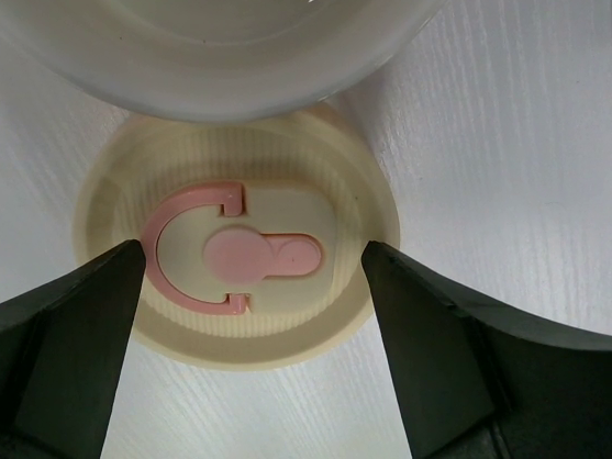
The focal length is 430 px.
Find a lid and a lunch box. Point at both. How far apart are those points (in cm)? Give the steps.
Lid: pixel (236, 318), depth ≈ 17.0 cm
Lunch box: pixel (238, 256), depth ≈ 15.2 cm
Gap across the image ≈ 2.7 cm
Depth gap = 17.0 - 15.2 = 1.8 cm
Total distance = √(gap across the image² + depth gap²) = √(2.7² + 1.8²) = 3.2 cm
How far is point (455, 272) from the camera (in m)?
0.179
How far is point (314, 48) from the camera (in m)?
0.082
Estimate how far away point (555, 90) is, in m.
0.143
